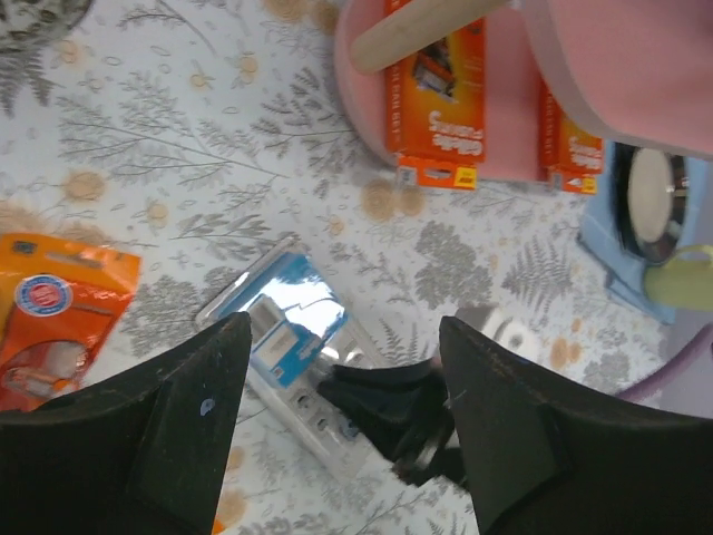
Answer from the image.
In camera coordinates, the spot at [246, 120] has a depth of 32.9 centimeters.
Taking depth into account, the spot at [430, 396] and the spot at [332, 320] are 10.8 centimeters apart.
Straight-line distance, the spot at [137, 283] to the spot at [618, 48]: 33.1 centimeters.
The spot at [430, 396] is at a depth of 26.9 centimeters.
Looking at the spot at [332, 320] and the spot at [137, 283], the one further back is the spot at [332, 320].
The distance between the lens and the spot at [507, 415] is 8.7 centimeters.
